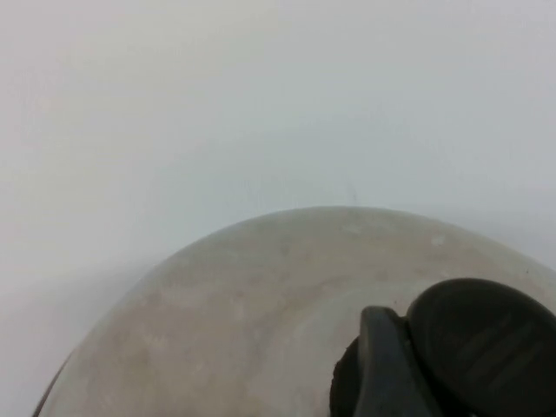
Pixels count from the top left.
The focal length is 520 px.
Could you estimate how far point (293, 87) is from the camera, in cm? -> 31.5cm
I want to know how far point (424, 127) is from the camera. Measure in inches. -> 12.9in
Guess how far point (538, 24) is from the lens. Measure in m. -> 0.307m
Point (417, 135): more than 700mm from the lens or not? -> No
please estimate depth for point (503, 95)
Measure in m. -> 0.325m
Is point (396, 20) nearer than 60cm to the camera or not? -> Yes
